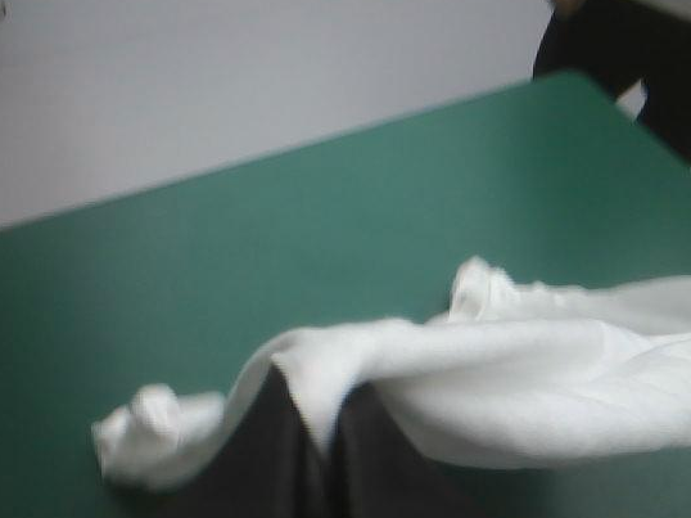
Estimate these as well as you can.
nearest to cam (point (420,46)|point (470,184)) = point (470,184)
